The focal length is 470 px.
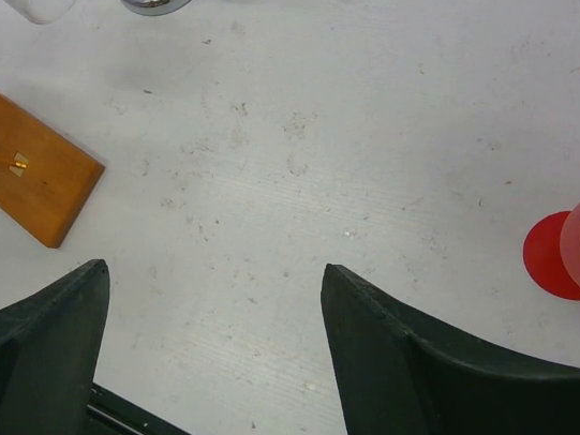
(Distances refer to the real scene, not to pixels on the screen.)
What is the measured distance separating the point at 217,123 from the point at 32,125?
24.9cm

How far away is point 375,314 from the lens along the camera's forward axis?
4.02 inches

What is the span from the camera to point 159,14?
0.549 m

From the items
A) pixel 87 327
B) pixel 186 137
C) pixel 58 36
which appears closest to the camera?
pixel 87 327

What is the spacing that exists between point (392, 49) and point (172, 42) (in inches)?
9.98

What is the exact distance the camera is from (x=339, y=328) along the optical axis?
0.130 meters

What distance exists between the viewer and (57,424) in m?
0.097

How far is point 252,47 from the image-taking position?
51.8 cm

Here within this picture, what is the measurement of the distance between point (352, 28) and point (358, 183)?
165 millimetres

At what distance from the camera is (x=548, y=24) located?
1.492ft

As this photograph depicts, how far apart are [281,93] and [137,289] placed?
272 millimetres

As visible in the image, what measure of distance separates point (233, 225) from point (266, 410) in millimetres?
191

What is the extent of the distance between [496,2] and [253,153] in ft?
0.895

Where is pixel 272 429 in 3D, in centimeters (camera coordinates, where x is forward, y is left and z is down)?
(46.6, 1.8, 21.0)

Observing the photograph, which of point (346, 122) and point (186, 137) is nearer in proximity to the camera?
point (346, 122)

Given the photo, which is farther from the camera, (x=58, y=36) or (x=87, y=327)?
(x=58, y=36)

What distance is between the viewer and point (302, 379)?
465 millimetres

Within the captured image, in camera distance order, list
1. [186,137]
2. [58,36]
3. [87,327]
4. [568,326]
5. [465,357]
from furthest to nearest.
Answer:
[58,36] > [186,137] > [568,326] > [87,327] > [465,357]

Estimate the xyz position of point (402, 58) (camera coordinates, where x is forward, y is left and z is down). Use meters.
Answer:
(0.480, -0.110, -0.159)

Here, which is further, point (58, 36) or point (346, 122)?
point (58, 36)

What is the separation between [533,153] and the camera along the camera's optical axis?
446 millimetres

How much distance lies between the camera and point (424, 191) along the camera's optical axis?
462mm

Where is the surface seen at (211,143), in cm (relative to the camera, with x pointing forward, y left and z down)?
(51.5, 8.9, -8.4)
